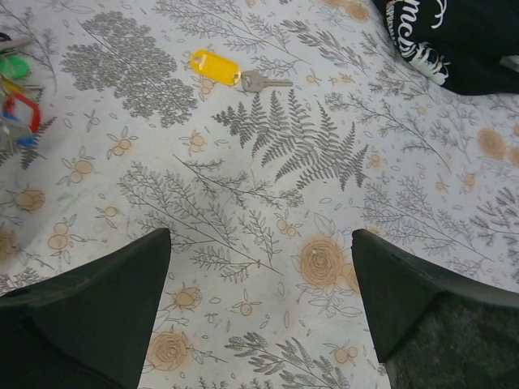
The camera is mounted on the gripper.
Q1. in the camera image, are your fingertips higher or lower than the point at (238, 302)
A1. higher

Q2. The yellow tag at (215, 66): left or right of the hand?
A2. left

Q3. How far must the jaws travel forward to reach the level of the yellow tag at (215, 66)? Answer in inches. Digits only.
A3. 7.9

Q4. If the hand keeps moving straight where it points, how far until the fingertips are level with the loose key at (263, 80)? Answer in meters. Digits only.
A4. 0.207

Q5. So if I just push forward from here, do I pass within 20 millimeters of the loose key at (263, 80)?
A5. no

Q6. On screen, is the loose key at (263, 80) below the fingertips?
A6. no

